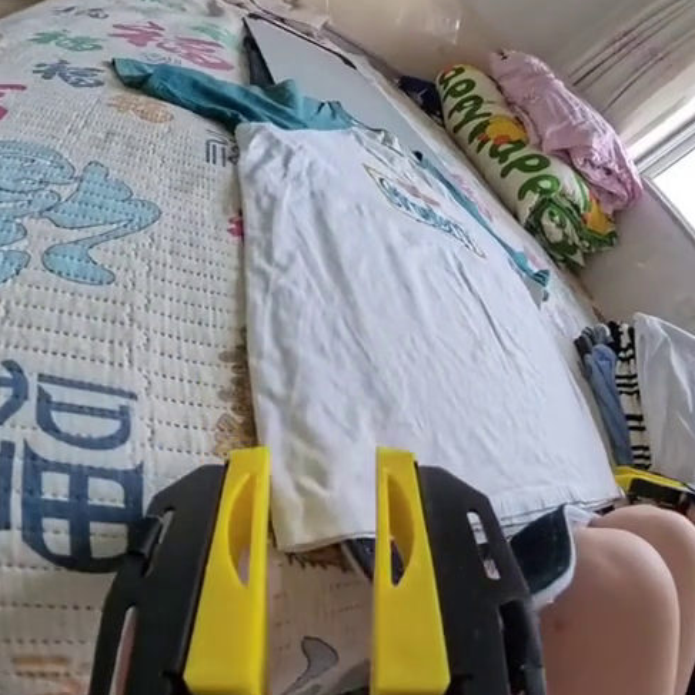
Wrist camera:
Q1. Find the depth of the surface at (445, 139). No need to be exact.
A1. 203 cm

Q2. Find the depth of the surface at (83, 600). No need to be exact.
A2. 14 cm

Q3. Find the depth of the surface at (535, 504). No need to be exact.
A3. 42 cm

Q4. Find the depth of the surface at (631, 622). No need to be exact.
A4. 24 cm

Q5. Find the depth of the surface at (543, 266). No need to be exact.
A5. 155 cm

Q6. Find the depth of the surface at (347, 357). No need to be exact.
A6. 36 cm

